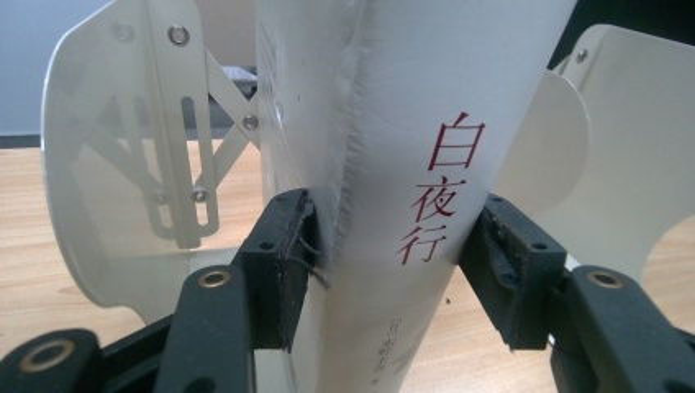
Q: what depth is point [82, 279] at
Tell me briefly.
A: Point [82, 279] appears at a camera distance of 8.8cm.
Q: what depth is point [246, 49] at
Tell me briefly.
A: Point [246, 49] appears at a camera distance of 133.1cm.
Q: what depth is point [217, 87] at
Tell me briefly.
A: Point [217, 87] appears at a camera distance of 19.6cm.
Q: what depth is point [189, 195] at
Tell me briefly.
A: Point [189, 195] appears at a camera distance of 22.8cm.
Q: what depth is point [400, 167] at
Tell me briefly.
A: Point [400, 167] appears at a camera distance of 6.6cm.
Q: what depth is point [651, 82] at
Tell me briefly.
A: Point [651, 82] appears at a camera distance of 23.3cm.
